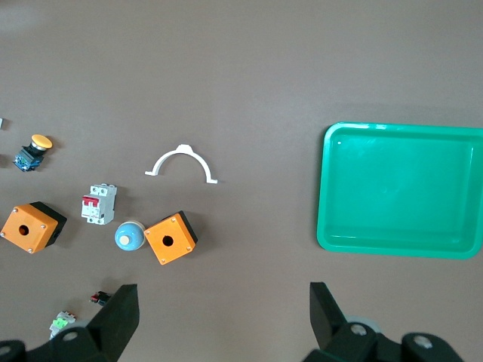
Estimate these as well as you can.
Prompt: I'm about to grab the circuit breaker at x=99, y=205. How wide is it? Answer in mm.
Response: The span of the circuit breaker at x=99, y=205 from edge to edge is 64 mm.

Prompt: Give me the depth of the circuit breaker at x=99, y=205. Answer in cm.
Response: From where the picture was taken, the circuit breaker at x=99, y=205 is about 57.4 cm away.

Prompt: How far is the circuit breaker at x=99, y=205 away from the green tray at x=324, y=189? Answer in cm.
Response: Taking depth into account, the circuit breaker at x=99, y=205 and the green tray at x=324, y=189 are 44.8 cm apart.

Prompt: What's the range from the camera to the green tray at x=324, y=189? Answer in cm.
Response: The green tray at x=324, y=189 has a depth from the camera of 58.7 cm.

